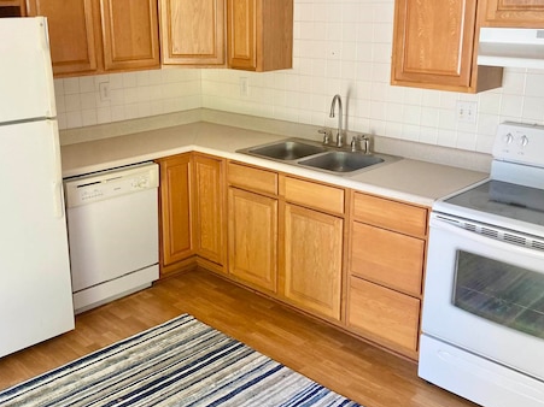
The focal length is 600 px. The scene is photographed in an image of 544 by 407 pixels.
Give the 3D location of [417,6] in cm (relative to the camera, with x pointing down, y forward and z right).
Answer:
(-92, 283, 68)

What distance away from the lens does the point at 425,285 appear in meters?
2.82

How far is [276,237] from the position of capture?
3466mm

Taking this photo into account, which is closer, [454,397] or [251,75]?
[454,397]

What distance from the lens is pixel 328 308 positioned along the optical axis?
330 centimetres

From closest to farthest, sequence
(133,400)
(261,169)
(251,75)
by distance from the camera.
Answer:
(133,400) < (261,169) < (251,75)

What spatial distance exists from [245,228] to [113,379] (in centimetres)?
118

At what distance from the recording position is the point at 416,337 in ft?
9.69

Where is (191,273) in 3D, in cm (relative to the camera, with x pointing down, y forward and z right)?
(47, 406, -54)

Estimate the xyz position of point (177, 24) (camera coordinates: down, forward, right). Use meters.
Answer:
(-1.12, 3.71, -0.59)

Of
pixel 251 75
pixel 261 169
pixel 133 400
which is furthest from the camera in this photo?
pixel 251 75

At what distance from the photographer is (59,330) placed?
10.4 ft

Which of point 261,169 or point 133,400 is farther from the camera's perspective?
point 261,169

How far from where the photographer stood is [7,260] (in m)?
2.86

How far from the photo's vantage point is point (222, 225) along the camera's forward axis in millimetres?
3804

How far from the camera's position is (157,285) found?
153 inches

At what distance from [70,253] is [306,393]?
58.7 inches

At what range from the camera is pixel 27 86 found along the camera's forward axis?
9.01 ft

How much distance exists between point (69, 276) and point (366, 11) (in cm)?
218

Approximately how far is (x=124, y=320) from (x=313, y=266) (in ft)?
3.70

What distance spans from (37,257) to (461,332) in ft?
6.68

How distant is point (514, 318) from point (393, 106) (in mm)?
1375

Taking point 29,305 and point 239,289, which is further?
point 239,289
